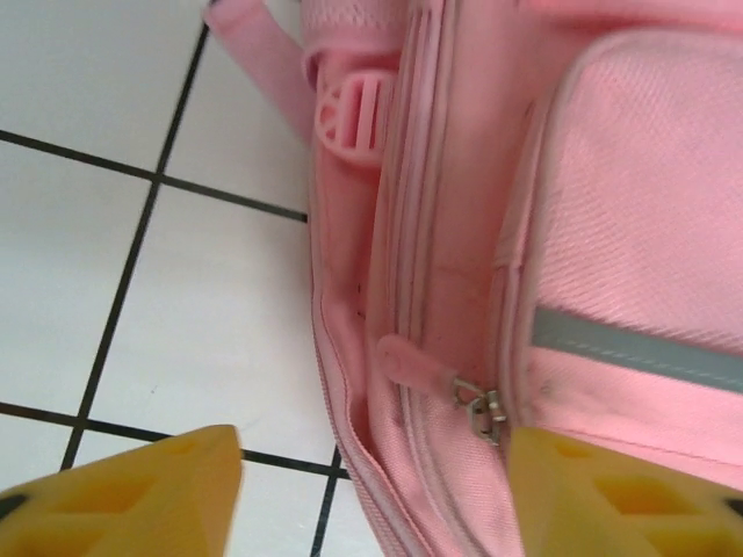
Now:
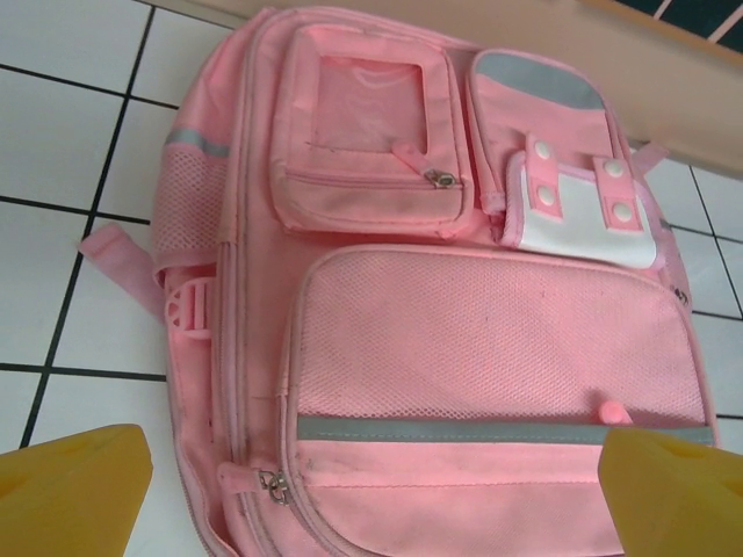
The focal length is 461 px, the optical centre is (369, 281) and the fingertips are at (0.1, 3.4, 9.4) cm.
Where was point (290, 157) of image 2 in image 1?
out of view
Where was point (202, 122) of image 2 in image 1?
out of view
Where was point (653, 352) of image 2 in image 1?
out of view
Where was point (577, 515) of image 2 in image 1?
out of view
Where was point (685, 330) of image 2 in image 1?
out of view
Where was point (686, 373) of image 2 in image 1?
out of view
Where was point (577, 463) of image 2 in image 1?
out of view
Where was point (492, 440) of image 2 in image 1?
out of view
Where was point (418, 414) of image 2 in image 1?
[722, 344]
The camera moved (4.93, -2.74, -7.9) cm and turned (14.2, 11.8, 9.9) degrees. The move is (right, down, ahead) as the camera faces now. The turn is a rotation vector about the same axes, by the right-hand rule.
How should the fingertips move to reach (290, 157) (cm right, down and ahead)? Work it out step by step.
Match in image 1: out of view, so can't triangulate
Depth by eye ≈ 25.8 cm
Right of the camera = (x - centre x) × depth / focal length = (290 - 369) × 25.8 / 461 = -4.4 cm
Down from the camera = (y - centre y) × depth / focal length = (157 - 281) × 25.8 / 461 = -6.9 cm
Offset = (right, down, depth) - fingertips = (-4.4, -6.9, 25.8) - (0.1, 3.4, 9.4) = (-4.5, -10.3, 16.4) cm
Would the fingertips close on that exact spot? no
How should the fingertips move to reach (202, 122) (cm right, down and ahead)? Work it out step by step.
Match in image 1: out of view, so can't triangulate
Depth by eye ≈ 28.5 cm
Right of the camera = (x - centre x) × depth / focal length = (202 - 369) × 28.5 / 461 = -10.3 cm
Down from the camera = (y - centre y) × depth / focal length = (122 - 281) × 28.5 / 461 = -9.8 cm
Offset = (right, down, depth) - fingertips = (-10.3, -9.8, 28.5) - (0.1, 3.4, 9.4) = (-10.4, -13.2, 19.1) cm
Would the fingertips close on that exact spot? no
